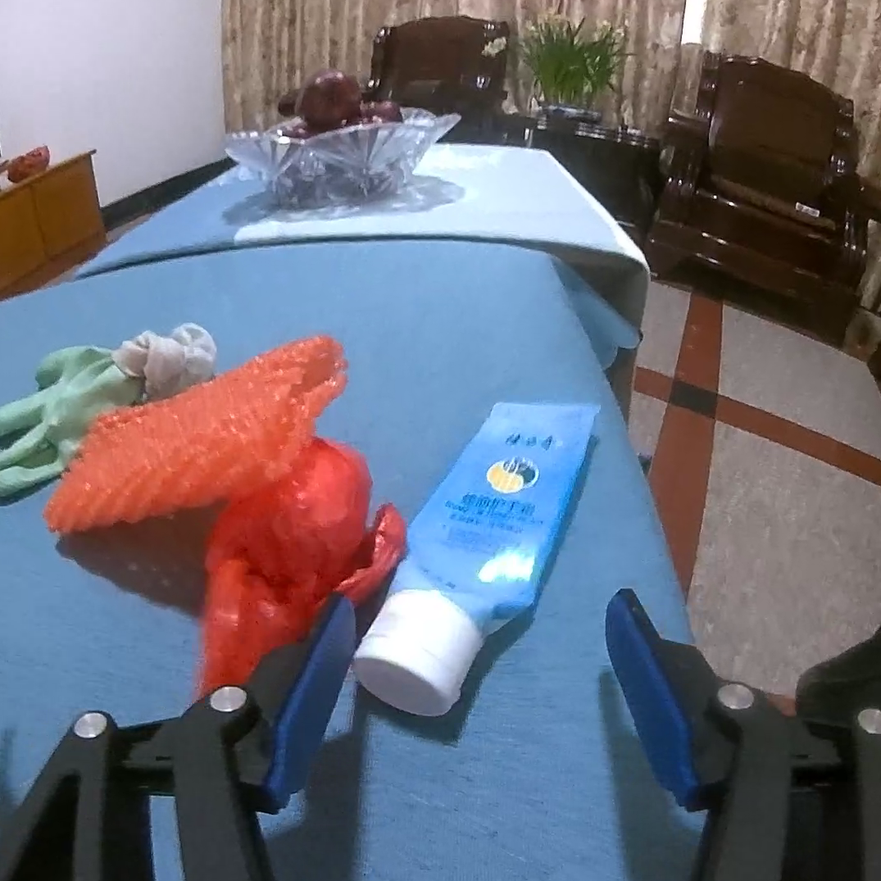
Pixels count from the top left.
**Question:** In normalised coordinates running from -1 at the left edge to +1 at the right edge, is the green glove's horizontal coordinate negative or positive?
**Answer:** negative

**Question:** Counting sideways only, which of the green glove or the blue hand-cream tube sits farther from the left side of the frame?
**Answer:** the blue hand-cream tube

